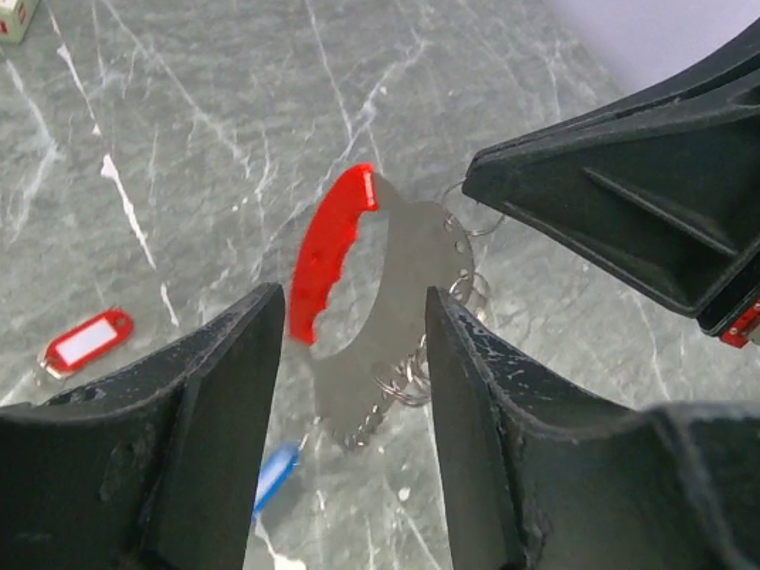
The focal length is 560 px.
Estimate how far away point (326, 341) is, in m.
0.38
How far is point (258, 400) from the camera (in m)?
0.12
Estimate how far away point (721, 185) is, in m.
0.16
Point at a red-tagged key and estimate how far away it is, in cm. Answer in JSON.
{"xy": [91, 339], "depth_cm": 32.2}
